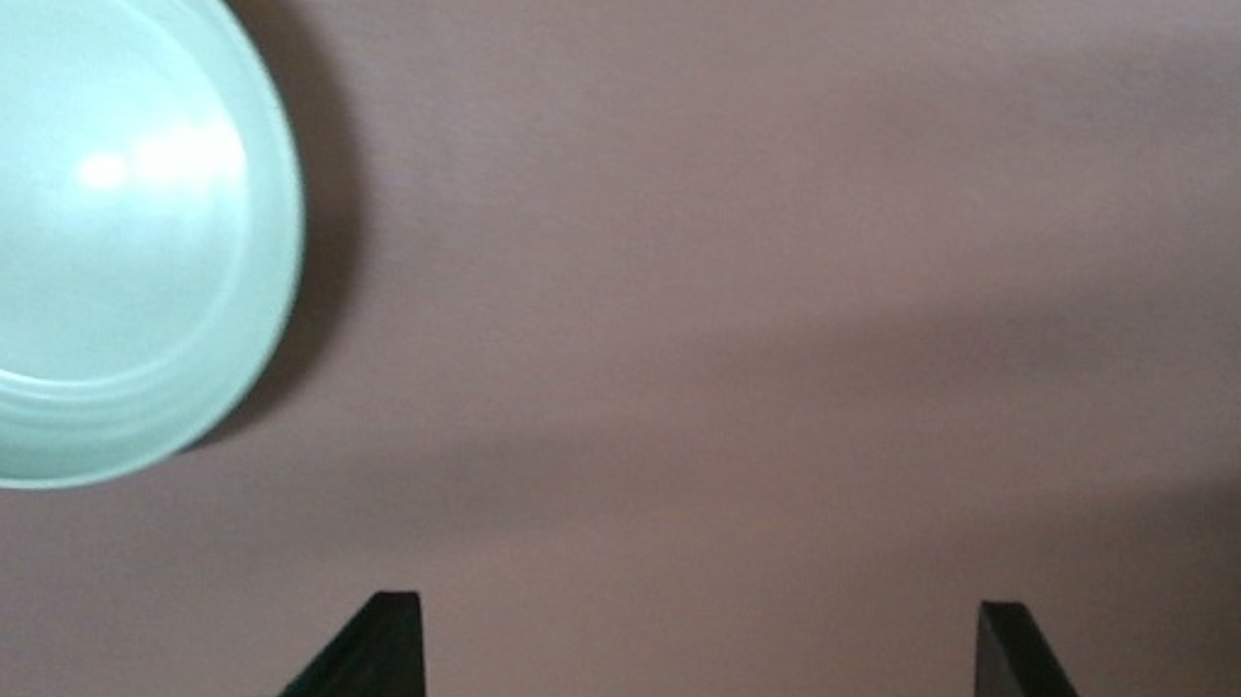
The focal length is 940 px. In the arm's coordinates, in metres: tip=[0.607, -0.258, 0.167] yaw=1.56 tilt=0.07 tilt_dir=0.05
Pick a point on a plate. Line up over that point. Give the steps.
Plate: pixel (139, 202)
Going straight down, the gripper lands at: (729, 396)
Offset right in the image: about -0.197 m
Offset up in the image: about 0.073 m
Image right, in the arm's axes = (cos(yaw), sin(yaw)) = (cos(1.56), sin(1.56)) = (0.011, 1.000)
Image up, in the arm's axes = (-sin(yaw), cos(yaw)) = (-1.000, 0.011)
Move = offset right * image right + offset up * image up = -0.197 * (0.011, 1.000) + 0.073 * (-1.000, 0.011) = (-0.075, -0.196) m
Target = tip + move = (0.607, -0.258) + (-0.075, -0.196) = (0.532, -0.454) m
Length of the move = sqrt((-0.075)^2 + (-0.196)^2) = 0.210 m
Lined up already (within 0.02 m)? 0.210 >= 0.02, so no
